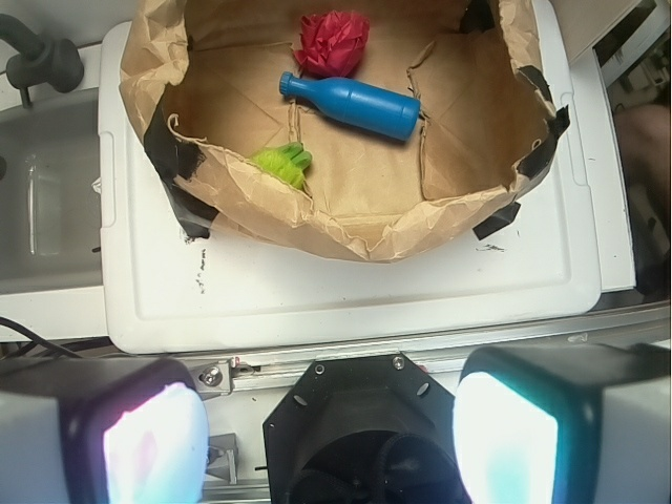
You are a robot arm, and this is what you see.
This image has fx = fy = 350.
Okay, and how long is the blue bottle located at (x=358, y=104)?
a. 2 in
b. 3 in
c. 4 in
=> c.
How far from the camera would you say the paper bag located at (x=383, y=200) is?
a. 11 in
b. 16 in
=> a.
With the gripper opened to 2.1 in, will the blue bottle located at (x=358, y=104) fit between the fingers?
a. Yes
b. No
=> a.
